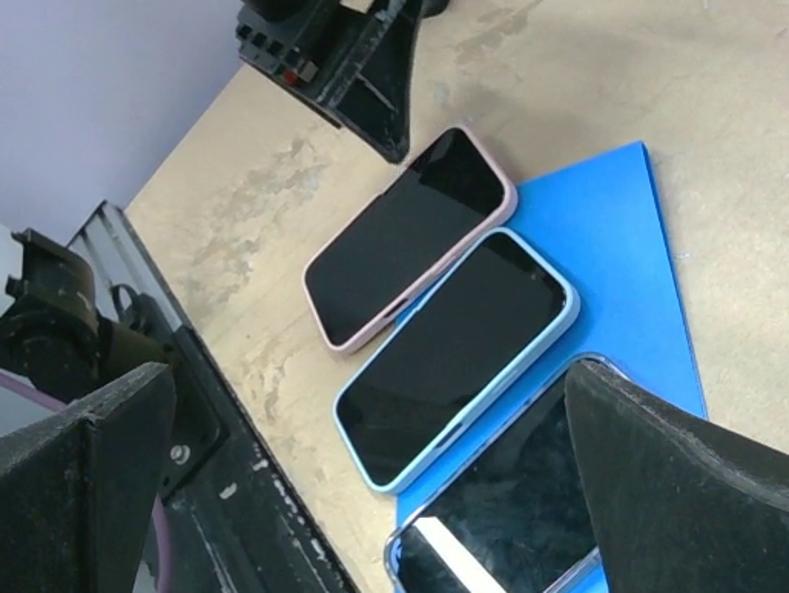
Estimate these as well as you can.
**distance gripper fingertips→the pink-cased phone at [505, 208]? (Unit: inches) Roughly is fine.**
The pink-cased phone at [505, 208] sits 10 inches from the gripper's fingertips.

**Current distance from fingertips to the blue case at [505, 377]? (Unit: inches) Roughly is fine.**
Distance from the claw tips to the blue case at [505, 377] is estimated at 8 inches.

